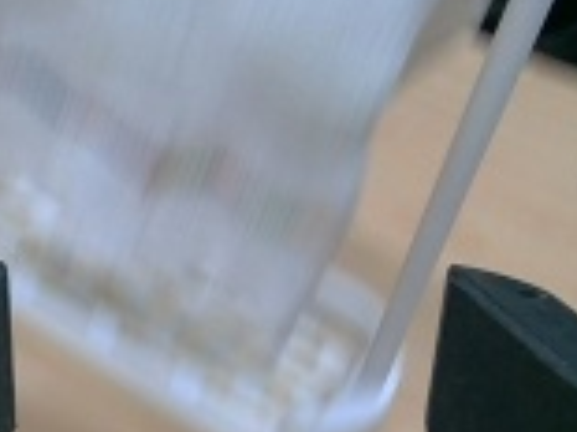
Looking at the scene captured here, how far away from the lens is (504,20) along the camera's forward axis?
16.7 cm

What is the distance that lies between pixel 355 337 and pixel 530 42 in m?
0.12

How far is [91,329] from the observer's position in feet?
0.79

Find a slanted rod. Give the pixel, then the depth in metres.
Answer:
(489, 91), 0.172 metres

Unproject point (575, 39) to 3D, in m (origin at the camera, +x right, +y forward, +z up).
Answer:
(0.618, 1.950, 0.382)

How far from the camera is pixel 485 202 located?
0.36m

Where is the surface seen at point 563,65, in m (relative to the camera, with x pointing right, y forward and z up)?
(0.605, 1.977, 0.331)

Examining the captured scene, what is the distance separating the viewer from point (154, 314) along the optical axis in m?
0.25

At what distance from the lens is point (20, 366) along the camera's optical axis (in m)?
0.24

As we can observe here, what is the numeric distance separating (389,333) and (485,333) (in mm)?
120

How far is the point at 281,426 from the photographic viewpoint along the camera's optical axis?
0.22 m

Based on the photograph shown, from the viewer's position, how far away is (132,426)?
0.763 ft

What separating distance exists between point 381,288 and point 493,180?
9.7 cm

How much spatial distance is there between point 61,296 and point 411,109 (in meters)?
0.22

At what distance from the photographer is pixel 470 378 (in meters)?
0.10
